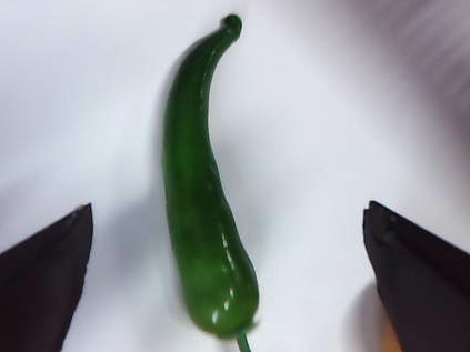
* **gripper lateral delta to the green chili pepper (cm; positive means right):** -1.3
